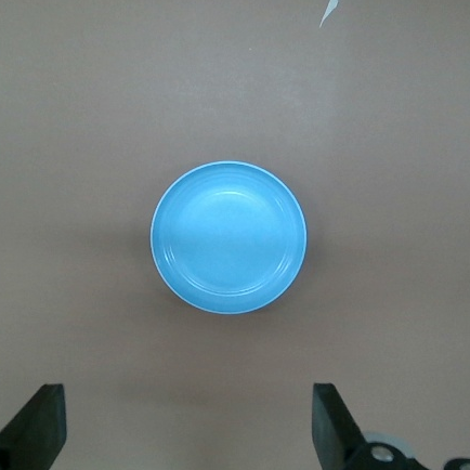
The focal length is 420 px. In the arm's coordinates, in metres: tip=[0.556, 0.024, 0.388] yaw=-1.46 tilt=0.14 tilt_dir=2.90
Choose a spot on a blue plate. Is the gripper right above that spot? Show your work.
Blue plate: pixel (229, 232)
Going straight down, the gripper lands at: (223, 217)
Offset right in the picture ≈ 0.008 m
Offset up in the picture ≈ -0.020 m
Picture right, in the arm's axes = (cos(yaw), sin(yaw)) = (cos(-1.46), sin(-1.46)) = (0.111, -0.994)
Picture up, in the arm's axes = (-sin(yaw), cos(yaw)) = (0.994, 0.111)
Move = offset right · picture right + offset up · picture up = 0.008 · (0.111, -0.994) + (-0.020) · (0.994, 0.111) = (-0.019, -0.010) m
Target = tip + move = (0.556, 0.024) + (-0.019, -0.010) = (0.537, 0.014) m
Length of the move = √((-0.019)² + (-0.010)²) = 0.021 m
Lined up (within 0.02 m)? 0.021 ≥ 0.02, so no
